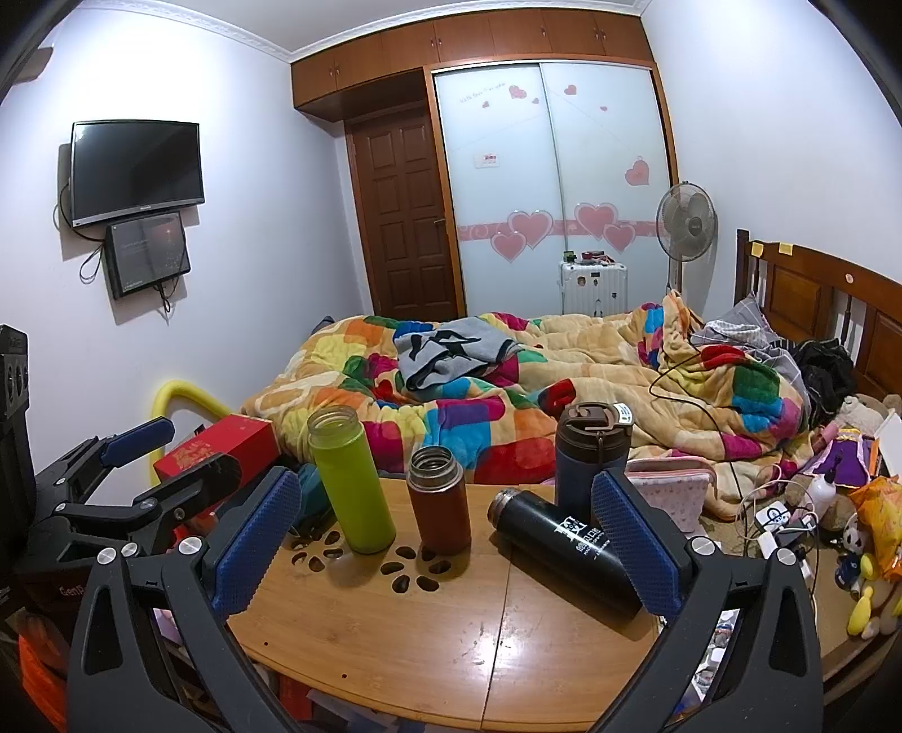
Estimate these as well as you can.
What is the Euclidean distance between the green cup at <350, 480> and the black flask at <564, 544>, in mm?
230 millimeters
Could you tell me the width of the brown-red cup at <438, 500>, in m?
0.059 meters
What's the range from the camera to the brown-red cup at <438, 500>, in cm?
33.9 centimeters
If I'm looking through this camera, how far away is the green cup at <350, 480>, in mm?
346 millimeters
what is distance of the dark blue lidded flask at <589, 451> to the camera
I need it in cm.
31.1 centimeters
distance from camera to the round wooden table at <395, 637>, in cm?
27.5 centimeters
